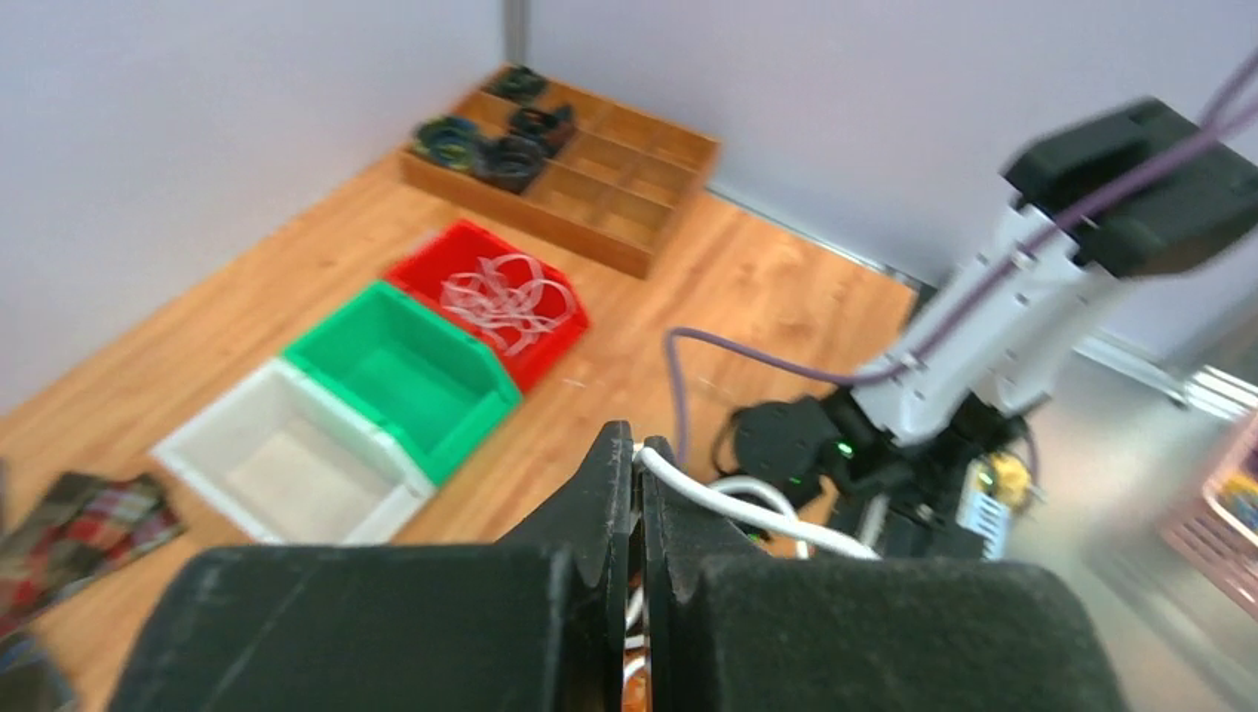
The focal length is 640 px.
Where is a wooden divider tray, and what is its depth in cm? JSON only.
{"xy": [608, 196], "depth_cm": 81.1}
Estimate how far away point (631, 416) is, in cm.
67.0
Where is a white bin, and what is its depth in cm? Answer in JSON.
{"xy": [307, 475], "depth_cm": 58.4}
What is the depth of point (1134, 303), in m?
0.783
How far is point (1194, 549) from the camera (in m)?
0.638
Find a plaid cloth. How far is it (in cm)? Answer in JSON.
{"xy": [98, 522], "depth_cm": 52.3}
